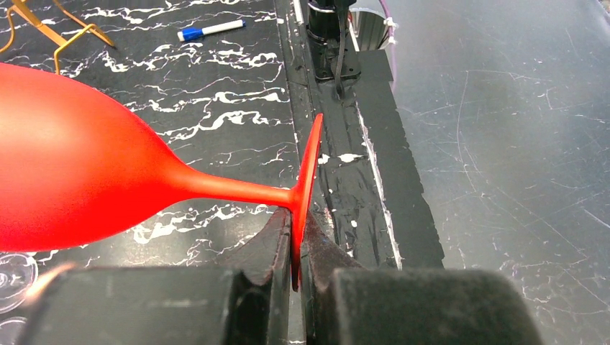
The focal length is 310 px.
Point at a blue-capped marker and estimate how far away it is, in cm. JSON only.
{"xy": [189, 34], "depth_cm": 50.4}
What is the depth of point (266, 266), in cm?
7.9
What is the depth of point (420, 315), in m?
0.031
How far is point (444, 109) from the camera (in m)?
0.440
